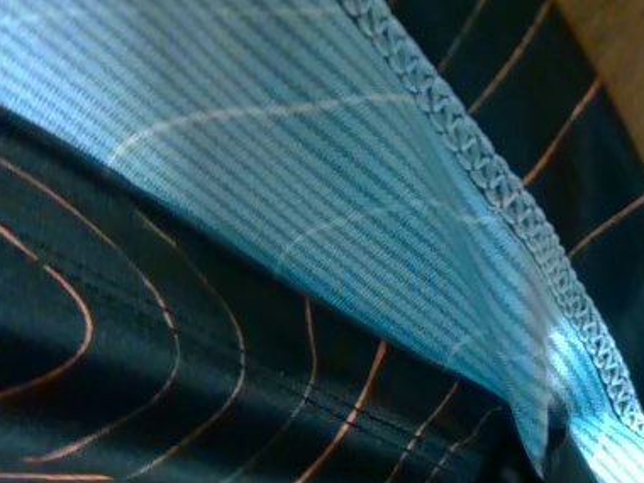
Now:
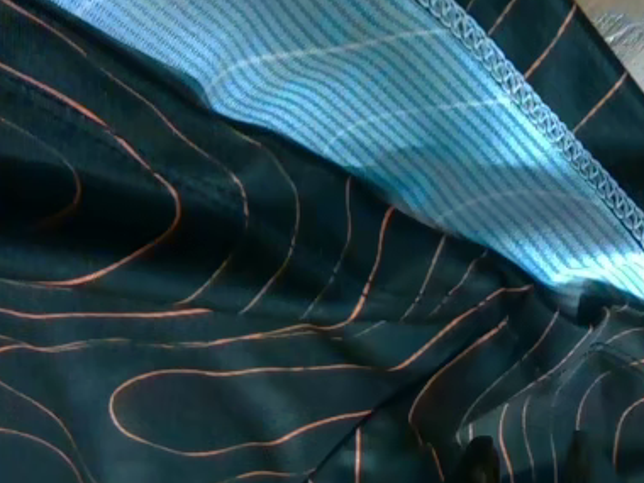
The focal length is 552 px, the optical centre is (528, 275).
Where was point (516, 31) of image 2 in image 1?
[598, 252]
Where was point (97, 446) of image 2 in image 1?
out of view
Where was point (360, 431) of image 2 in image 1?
out of view
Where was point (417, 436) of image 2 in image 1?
out of view
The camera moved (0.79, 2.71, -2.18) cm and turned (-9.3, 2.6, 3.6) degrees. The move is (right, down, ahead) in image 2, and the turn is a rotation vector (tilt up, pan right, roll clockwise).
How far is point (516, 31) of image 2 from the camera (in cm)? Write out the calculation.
In image 1: (598, 252)
Lens distortion: small
With the camera's turn undone = (598, 252) rotated by (9.3, -2.6, -3.6) degrees = (569, 158)
Shift in y = 158 − 31 = 127 px
Pixels from centre = 158 − 275 = -117 px
Depth = (focal length × move down − pixels from centre × move ahead) / shift = (552 × 2.71 − (-117) × (-2.18)) / 127 = (1495.92 − 255.06) / 127 = 1240.86 / 127 = 9.8 cm
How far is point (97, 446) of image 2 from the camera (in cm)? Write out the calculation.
In image 1: out of view, so can't triangulate
Estimated depth ≈ 16.2 cm
